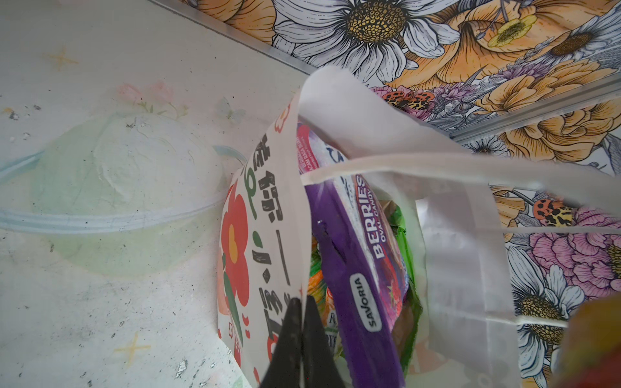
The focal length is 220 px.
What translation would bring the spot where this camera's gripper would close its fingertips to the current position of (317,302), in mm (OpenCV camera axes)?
(10, 18, 45)

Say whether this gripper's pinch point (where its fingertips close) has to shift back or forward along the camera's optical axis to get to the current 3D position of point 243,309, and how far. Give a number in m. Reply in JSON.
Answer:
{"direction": "forward", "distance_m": 0.062}

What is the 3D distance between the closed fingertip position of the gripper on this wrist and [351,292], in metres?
0.029

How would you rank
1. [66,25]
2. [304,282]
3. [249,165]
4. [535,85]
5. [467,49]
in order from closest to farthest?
[304,282], [249,165], [66,25], [467,49], [535,85]

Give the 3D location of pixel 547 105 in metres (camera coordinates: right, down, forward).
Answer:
(0.661, -0.204, 0.588)

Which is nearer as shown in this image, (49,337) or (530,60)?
(49,337)

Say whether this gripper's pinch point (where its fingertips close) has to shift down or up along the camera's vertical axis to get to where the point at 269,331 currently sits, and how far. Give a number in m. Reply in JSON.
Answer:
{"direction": "down", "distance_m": 0.022}

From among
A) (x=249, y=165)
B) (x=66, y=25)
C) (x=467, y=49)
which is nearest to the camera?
(x=249, y=165)

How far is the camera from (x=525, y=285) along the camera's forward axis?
603mm

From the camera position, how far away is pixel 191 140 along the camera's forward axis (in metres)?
0.314

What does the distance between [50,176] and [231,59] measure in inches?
10.93

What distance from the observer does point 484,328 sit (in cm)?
17.0

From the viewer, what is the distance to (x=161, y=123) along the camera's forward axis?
29.8cm

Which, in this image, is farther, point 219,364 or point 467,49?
point 467,49

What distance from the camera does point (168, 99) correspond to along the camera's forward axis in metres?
0.308

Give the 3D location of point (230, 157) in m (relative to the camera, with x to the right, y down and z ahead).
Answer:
(-0.113, -0.043, 0.340)

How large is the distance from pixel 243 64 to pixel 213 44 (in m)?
0.053

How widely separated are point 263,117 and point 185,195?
17.5 cm

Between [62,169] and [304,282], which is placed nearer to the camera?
[304,282]

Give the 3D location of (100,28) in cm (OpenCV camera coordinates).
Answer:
(-26.2, -19.2, 28.1)

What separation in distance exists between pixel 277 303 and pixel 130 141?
28.9cm

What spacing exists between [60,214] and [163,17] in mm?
283

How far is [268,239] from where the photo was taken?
11.3cm

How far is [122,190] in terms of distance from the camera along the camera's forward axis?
0.868 ft

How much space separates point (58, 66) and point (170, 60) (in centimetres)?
12.0

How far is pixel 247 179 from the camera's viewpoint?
0.140m

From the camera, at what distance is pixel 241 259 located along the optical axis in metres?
0.153
